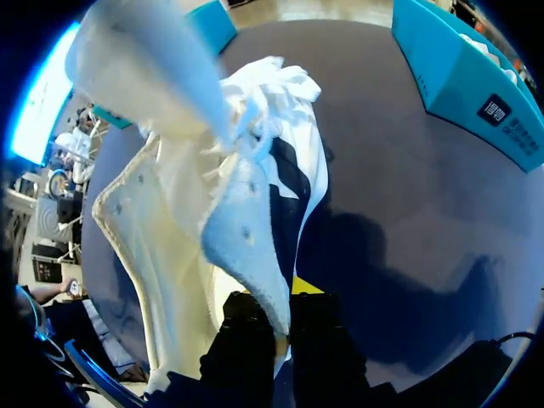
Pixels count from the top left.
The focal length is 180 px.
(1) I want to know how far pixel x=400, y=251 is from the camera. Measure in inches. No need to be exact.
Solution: Approximately 6 in.
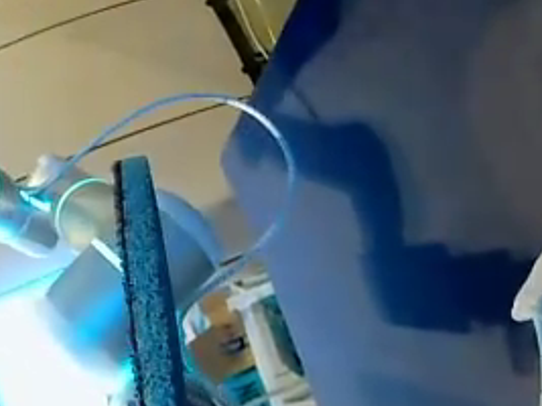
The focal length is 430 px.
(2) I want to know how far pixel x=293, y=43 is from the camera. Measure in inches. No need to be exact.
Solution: Approximately 21 in.
